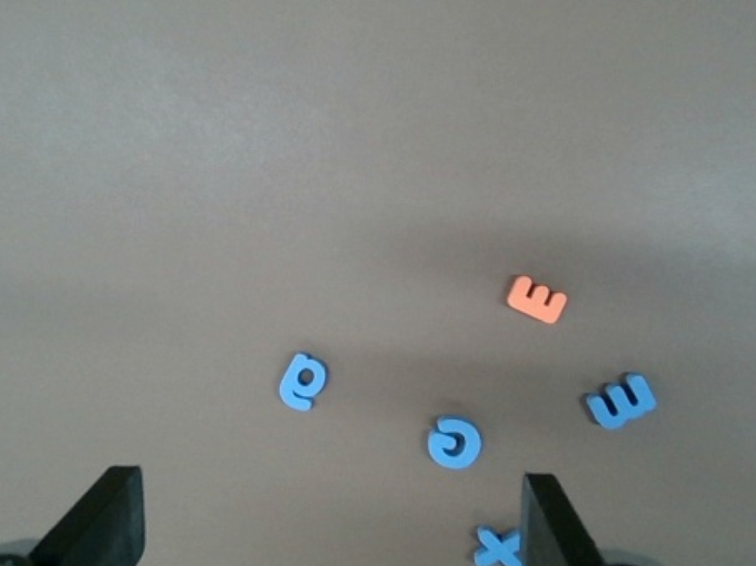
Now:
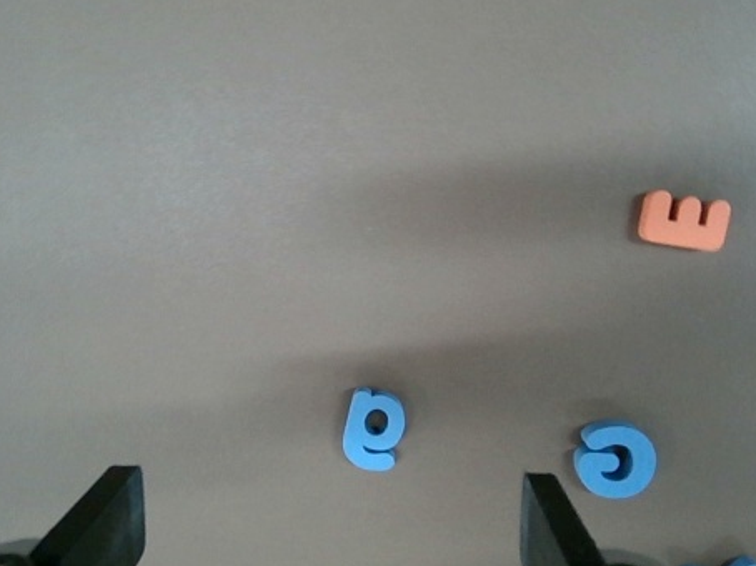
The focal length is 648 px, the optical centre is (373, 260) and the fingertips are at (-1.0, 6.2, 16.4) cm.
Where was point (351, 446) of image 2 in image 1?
[285, 388]
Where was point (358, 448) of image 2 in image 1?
[289, 391]
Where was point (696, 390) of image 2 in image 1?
[518, 410]
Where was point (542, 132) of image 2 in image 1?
[463, 218]
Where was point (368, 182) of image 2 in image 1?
[343, 219]
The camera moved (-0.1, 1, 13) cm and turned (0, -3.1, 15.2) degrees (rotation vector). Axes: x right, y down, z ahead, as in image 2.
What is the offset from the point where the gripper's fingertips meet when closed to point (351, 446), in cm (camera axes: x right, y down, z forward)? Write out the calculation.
Match in image 1: (285, 388)
Lens distortion: small
With the camera's turn undone = (285, 388) rotated by (0, 3.1, -15.2) degrees = (356, 401)
Parallax in y = 401 - 446 = -45 px
Pixels from centre = 401 - 260 = 141 px
Depth = (focal length * move down - pixels from centre * move ahead) / parallax = (648 * 1 - 141 * 13) / (-45) = (648 - 1833) / (-45) = -1185 / (-45) = 26.3 cm
Right of the camera = (x - centre x) * depth / focal length = (351 - 373) * 26.3 / 648 = -0.9 cm
Down from the camera = (y - centre y) * depth / focal length = (446 - 260) * 26.3 / 648 = 7.5 cm
Offset = (right, down, depth) - fingertips = (-0.9, 7.5, 26.3) - (-1.0, 6.2, 16.4) = (0.1, 1.3, 9.9) cm
Between the fingers? no
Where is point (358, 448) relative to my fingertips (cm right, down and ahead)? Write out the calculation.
Match in image 1: (289, 391)
Lens distortion: small
With the camera's turn undone = (289, 391) rotated by (0, 3.1, -15.2) degrees = (361, 403)
Parallax in y = 403 - 448 = -45 px
Pixels from centre = 403 - 260 = 143 px
Depth = (focal length * move down - pixels from centre * move ahead) / parallax = (648 * 1 - 143 * 13) / (-45) = (648 - 1859) / (-45) = -1211 / (-45) = 26.9 cm
Right of the camera = (x - centre x) * depth / focal length = (358 - 373) * 26.9 / 648 = -0.6 cm
Down from the camera = (y - centre y) * depth / focal length = (448 - 260) * 26.9 / 648 = 7.8 cm
Offset = (right, down, depth) - fingertips = (-0.6, 7.8, 26.9) - (-1.0, 6.2, 16.4) = (0.4, 1.6, 10.5) cm
Between the fingers? no
